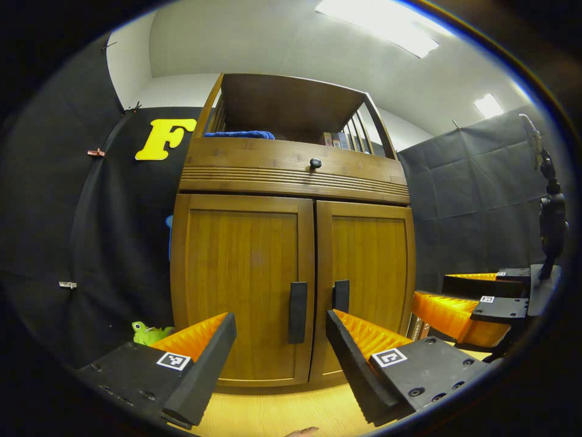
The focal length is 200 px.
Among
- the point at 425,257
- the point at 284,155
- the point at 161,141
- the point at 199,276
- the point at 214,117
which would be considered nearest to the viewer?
the point at 199,276

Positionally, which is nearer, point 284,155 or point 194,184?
point 194,184

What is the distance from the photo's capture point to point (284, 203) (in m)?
0.39

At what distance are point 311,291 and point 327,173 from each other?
0.960 feet

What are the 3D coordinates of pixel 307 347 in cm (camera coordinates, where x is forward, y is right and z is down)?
(34.2, 4.4, 32.4)

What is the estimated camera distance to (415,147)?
111.4 cm

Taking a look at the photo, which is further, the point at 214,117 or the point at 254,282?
the point at 214,117

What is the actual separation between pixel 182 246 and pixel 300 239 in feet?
0.77

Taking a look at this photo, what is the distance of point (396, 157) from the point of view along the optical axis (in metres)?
0.51

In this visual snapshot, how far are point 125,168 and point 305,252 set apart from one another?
0.93 meters

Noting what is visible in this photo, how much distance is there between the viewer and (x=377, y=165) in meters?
0.47

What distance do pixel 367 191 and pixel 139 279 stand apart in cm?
93.3

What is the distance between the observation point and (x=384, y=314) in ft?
1.29

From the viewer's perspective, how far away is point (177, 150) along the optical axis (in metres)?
0.78

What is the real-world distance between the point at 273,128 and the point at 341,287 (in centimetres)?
84.0

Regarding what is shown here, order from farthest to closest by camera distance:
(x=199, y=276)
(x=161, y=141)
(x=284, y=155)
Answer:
(x=161, y=141) > (x=284, y=155) > (x=199, y=276)

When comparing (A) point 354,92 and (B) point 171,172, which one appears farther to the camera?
(B) point 171,172

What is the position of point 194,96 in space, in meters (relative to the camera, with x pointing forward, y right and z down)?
(0.927, -0.613, -0.931)

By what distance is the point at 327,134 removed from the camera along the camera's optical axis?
2.547 ft

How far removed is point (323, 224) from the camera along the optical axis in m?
0.40

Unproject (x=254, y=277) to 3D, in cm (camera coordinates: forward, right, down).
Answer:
(35.3, -6.8, 12.8)

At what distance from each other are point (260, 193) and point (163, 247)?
0.60 m

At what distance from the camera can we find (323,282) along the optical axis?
14.82 inches
